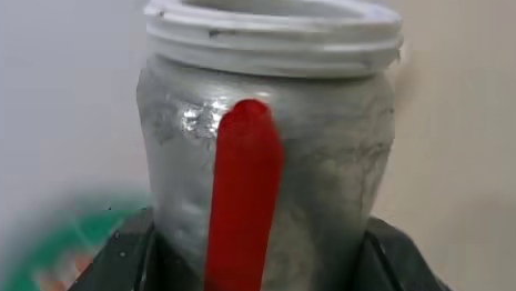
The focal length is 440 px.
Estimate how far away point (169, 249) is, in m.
0.076
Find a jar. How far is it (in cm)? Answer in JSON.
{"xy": [263, 214], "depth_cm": 6.5}
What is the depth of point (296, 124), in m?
0.062
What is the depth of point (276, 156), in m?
0.062
